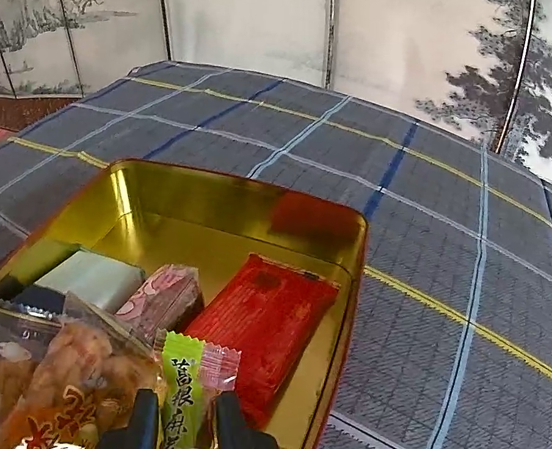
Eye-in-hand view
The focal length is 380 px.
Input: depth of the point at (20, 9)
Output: Approx. 1.130m
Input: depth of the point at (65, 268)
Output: Approx. 0.196m
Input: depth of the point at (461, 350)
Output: Approx. 0.210m
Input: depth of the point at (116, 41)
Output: Approx. 1.123m
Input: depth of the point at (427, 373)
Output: Approx. 0.195m
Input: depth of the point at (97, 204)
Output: Approx. 0.232m
